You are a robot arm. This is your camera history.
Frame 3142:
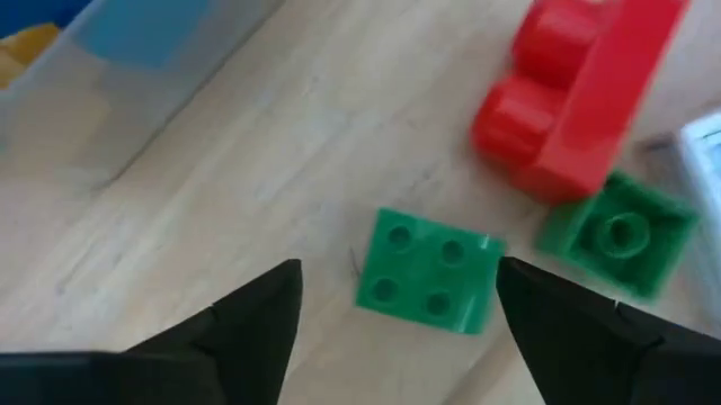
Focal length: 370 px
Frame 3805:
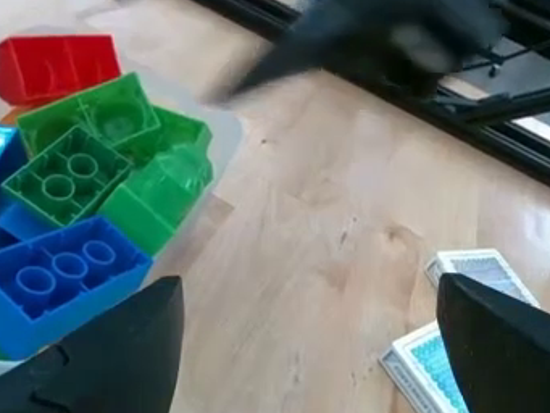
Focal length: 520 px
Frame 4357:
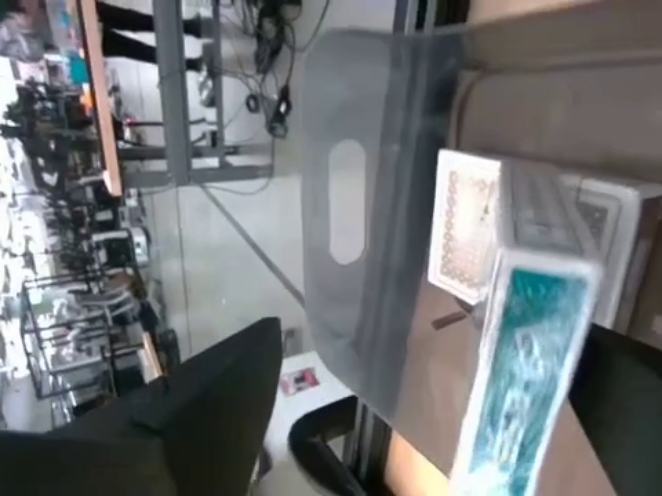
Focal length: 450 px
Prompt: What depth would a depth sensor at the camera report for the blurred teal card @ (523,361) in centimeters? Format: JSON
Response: {"value_cm": 7.7}

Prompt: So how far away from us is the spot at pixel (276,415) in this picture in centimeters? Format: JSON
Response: {"value_cm": 170.1}

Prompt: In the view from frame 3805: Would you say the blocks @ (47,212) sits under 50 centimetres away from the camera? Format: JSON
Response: {"value": true}

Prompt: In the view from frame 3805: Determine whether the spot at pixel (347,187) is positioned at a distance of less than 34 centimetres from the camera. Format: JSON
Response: {"value": false}

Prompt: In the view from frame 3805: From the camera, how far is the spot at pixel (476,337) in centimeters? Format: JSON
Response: {"value_cm": 9.2}

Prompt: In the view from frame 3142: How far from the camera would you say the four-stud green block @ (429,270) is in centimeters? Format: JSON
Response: {"value_cm": 11.1}

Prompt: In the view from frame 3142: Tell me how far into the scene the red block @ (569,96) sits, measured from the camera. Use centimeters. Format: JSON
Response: {"value_cm": 9.7}

